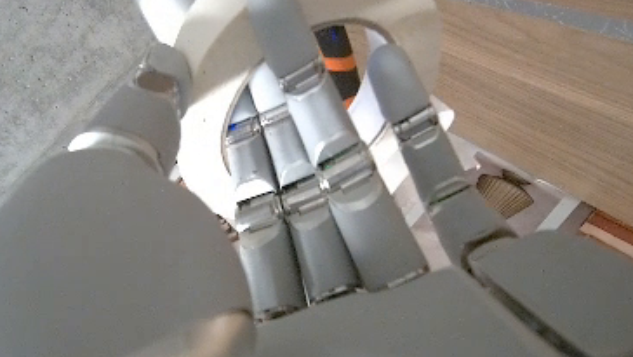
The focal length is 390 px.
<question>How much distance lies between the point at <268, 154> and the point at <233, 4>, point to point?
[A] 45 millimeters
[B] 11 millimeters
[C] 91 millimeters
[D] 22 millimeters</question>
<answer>A</answer>
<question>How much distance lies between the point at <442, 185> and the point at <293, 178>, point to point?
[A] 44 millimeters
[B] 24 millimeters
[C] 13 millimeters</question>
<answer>A</answer>
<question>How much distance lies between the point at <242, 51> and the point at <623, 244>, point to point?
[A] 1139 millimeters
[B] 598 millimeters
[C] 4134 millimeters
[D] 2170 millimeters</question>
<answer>B</answer>
